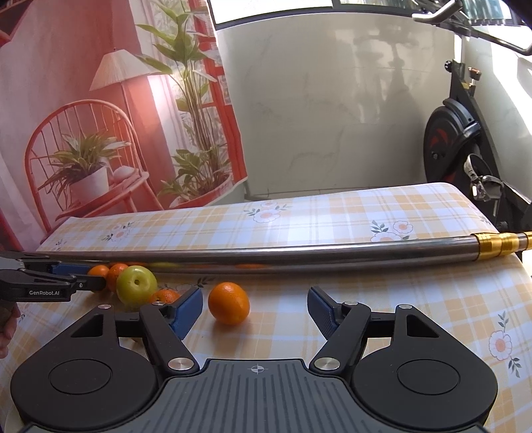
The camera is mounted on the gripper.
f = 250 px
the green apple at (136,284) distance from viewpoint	0.235 meters.
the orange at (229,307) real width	0.039 meters.
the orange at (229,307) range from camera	0.203 meters.
